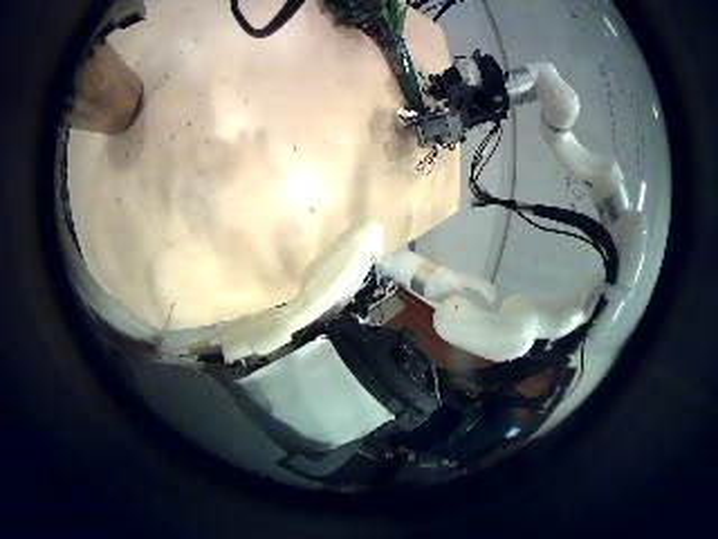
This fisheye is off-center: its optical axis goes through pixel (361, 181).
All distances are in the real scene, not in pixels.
the spot at [470, 64] / the spot at [476, 122] distance: 13.5 cm
distance from camera to the spot at [229, 95]: 19.8 cm
the spot at [490, 167] depth: 86.1 cm
